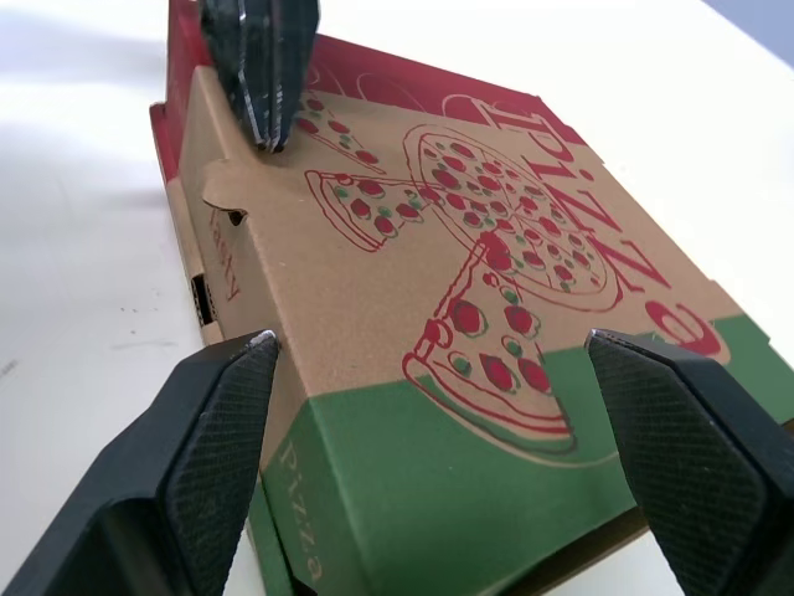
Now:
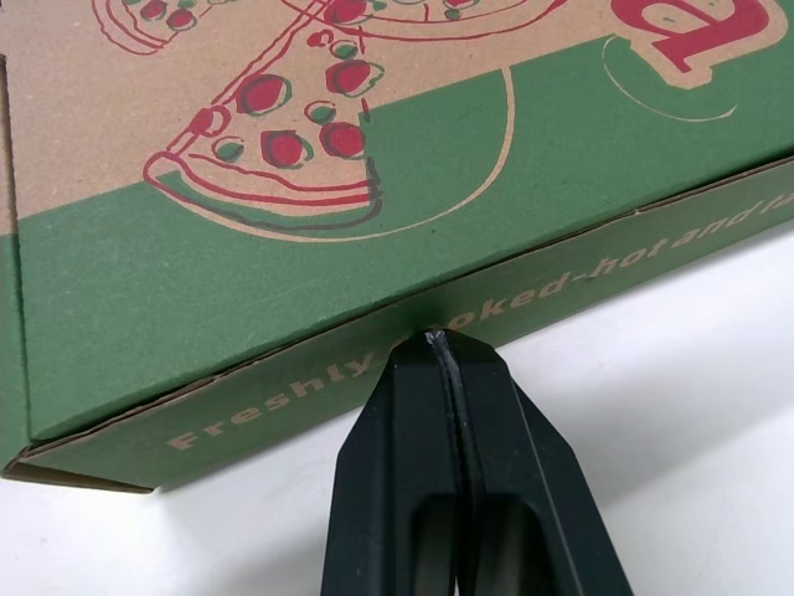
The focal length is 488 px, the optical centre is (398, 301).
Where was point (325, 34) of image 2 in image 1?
[493, 276]
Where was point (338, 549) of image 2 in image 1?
on the gripper
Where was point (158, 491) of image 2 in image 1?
out of view
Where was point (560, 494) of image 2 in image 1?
on the gripper
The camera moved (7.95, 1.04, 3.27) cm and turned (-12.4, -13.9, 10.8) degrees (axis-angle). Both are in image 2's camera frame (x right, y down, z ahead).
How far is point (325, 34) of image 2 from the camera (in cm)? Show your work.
In image 1: (493, 276)
Lens distortion: small
With the camera's turn undone = (493, 276) rotated by (12.4, 13.9, -10.8) degrees = (613, 129)
Shift in x = 613 - 325 = 288 px
Pixels from centre = 613 - 398 = 215 px
Depth = (focal length * move right - pixels from centre * move ahead) / shift = (488 * 7.95 - 215 * 3.27) / 288 = (3879.6 - 703.05) / 288 = 3176.55 / 288 = 11.0 cm
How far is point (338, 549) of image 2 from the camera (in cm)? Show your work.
In image 1: it moves with the camera, so can't triangulate
Estimated depth ≈ 5.7 cm
